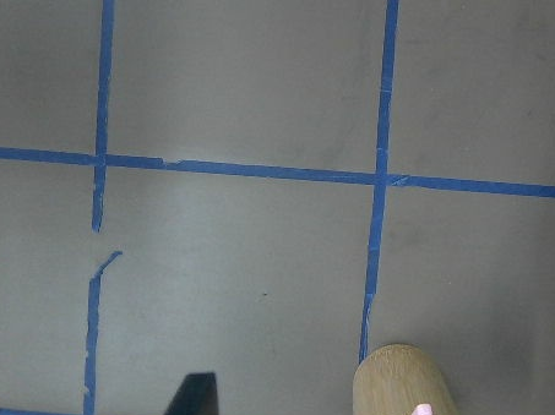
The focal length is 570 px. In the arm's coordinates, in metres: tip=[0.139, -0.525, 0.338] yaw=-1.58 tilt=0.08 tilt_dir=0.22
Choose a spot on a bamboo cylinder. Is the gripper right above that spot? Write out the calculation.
Bamboo cylinder: at (398, 378)
Going straight down, the gripper lands at: (368, 237)
Gap right in the image ≈ 0.020 m
Gap up in the image ≈ -0.102 m
Image right, in the arm's axes = (cos(yaw), sin(yaw)) = (cos(-1.58), sin(-1.58)) = (-0.009, -1.000)
Image up, in the arm's axes = (-sin(yaw), cos(yaw)) = (1.000, -0.009)
Move = gap right · image right + gap up · image up = 0.020 · (-0.009, -1.000) + (-0.102) · (1.000, -0.009) = (-0.102, -0.019) m
Goal = tip + move = (0.139, -0.525) + (-0.102, -0.019) = (0.037, -0.544) m
Distance to move = √((-0.102)² + (-0.019)²) = 0.104 m
Lined up (within 0.02 m)? 0.104 ≥ 0.02, so no
